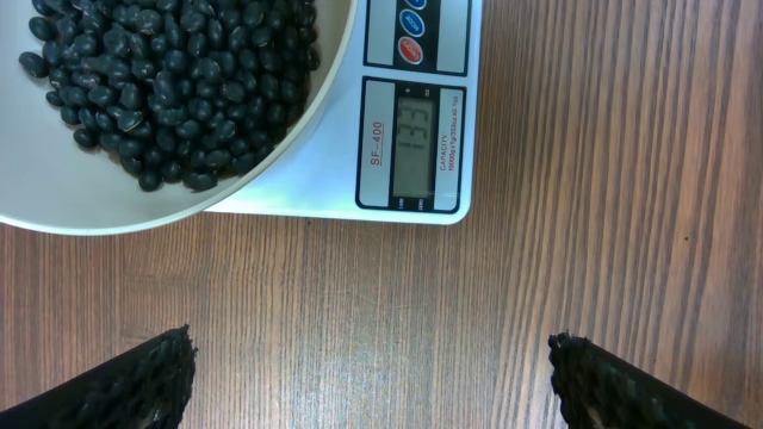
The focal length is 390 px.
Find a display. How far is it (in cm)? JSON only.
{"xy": [411, 186], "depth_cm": 20.3}
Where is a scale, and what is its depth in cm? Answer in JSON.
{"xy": [379, 168], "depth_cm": 20.0}
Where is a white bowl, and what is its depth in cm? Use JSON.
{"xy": [69, 194], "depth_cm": 14.4}
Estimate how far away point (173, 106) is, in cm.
16.2
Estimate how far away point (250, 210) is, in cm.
19.6
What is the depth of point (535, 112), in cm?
22.1
